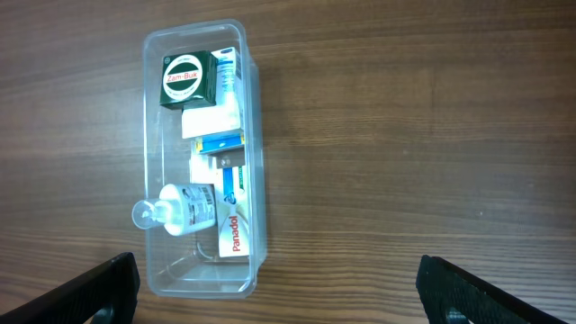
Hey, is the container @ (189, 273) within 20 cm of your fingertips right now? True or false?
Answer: false
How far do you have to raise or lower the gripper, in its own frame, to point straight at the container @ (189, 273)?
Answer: down by 22 cm
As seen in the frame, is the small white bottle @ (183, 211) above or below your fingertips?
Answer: above
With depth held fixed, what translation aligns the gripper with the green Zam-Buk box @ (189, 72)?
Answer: left by 12 cm; up by 2 cm
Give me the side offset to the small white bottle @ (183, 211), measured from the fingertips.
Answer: left by 12 cm
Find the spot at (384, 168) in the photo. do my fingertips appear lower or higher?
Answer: lower
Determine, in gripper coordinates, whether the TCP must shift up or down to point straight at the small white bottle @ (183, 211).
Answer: down
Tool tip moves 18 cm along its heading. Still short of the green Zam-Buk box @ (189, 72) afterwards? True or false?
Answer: true
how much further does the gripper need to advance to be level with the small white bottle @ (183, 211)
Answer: 21 cm
